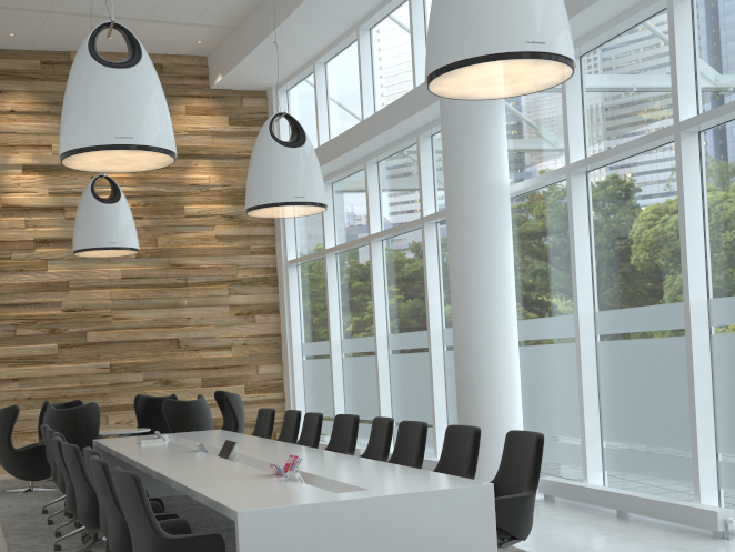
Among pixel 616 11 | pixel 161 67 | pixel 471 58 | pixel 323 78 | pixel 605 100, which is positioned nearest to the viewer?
pixel 471 58

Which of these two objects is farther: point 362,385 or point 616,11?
point 362,385

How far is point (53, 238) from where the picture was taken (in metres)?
15.6

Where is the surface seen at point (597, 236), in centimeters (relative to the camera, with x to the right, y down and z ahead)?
(214, -36, 937)

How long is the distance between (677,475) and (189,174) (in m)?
10.5

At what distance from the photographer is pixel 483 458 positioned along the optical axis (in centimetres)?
977

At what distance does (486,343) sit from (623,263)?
1595mm

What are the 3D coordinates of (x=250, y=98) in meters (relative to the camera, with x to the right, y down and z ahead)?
(-2.00, -3.00, 16.98)

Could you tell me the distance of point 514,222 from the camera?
35.3 feet

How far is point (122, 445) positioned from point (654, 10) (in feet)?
20.9

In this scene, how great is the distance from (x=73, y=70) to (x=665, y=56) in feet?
15.6

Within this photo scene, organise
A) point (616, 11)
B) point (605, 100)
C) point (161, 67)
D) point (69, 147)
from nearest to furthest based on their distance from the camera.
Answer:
point (69, 147) → point (616, 11) → point (605, 100) → point (161, 67)

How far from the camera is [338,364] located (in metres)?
15.2

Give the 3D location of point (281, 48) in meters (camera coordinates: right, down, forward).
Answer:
(-1.29, -3.36, 14.94)

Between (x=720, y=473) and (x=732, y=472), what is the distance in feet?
0.46

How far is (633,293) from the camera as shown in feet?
29.1

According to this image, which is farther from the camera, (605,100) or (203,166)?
(203,166)

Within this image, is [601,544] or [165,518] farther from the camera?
[601,544]

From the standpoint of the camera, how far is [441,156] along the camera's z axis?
485 inches

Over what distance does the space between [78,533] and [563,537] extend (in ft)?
13.2

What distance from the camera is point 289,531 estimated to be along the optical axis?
5056mm

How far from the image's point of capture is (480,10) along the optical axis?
566 centimetres

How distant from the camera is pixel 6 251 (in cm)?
1538
